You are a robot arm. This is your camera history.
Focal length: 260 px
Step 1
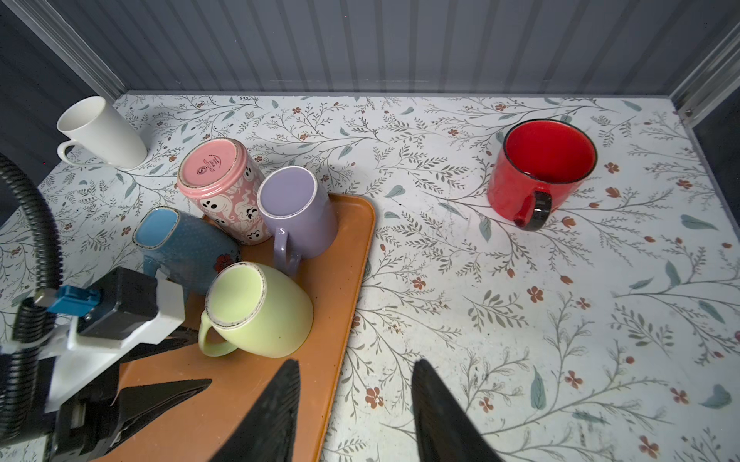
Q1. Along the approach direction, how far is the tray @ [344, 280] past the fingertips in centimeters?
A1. Around 20.4 cm

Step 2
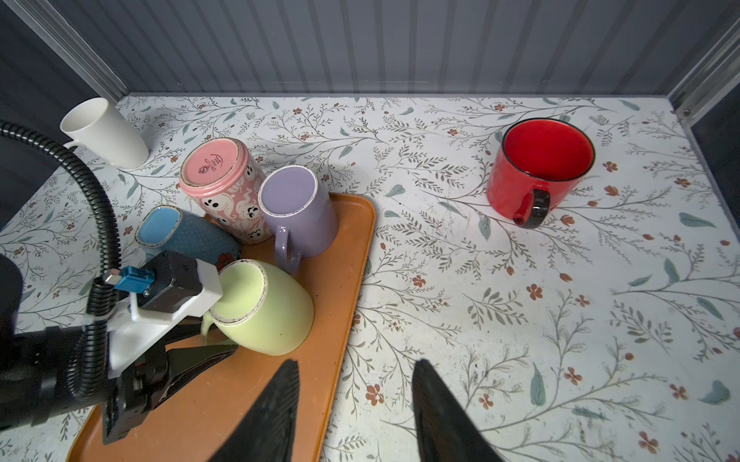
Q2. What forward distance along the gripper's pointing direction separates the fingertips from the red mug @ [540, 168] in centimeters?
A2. Around 27.3 cm

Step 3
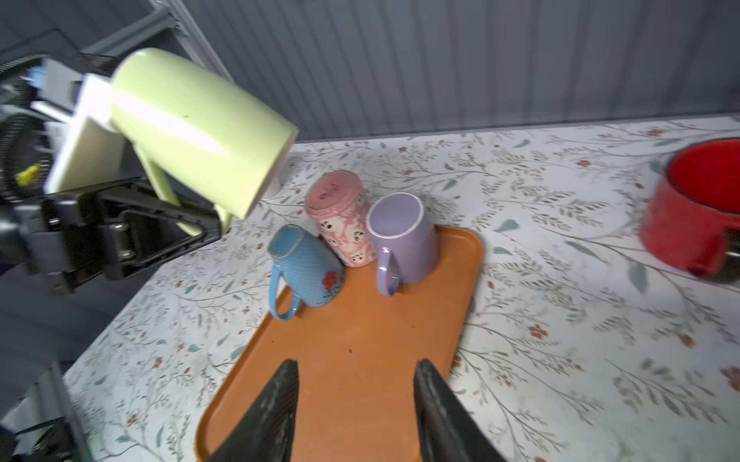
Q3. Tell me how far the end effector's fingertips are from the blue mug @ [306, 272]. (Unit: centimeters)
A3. Around 26.0 cm

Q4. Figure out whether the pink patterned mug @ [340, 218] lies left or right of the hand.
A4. Left

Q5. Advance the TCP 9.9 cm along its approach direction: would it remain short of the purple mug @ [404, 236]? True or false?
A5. True

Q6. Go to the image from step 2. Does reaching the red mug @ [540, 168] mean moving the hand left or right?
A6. Right

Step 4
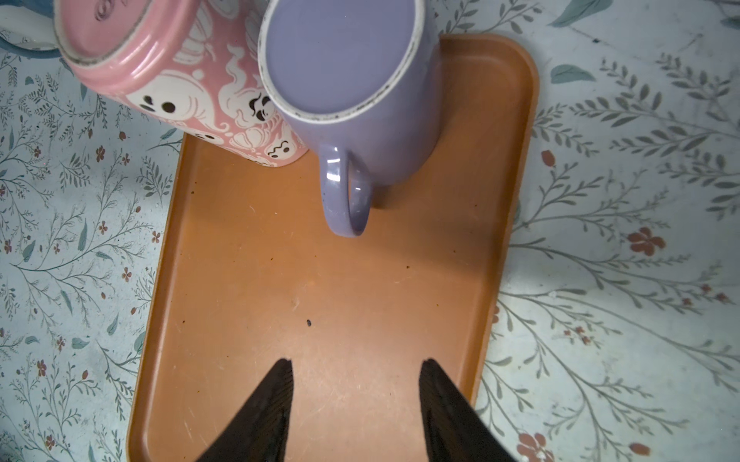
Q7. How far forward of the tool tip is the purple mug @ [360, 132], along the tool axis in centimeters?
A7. Around 5.3 cm

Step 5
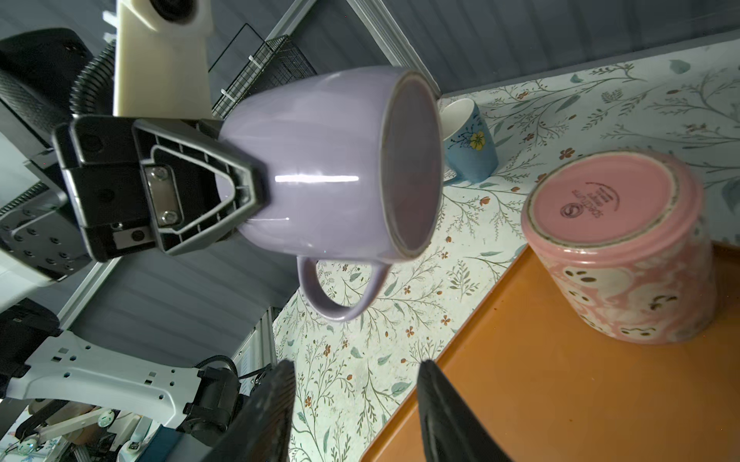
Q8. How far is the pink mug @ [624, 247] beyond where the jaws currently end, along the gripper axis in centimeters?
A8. Around 5.7 cm

